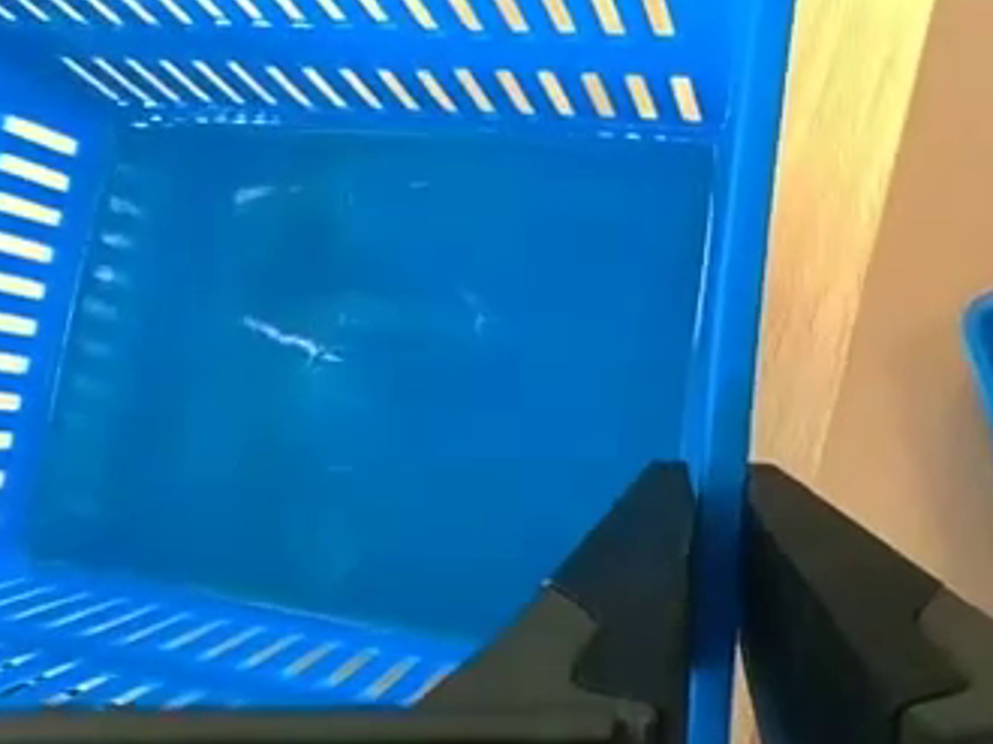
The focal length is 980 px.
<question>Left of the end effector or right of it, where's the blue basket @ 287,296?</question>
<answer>left</answer>
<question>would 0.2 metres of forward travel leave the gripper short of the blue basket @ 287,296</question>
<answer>no</answer>
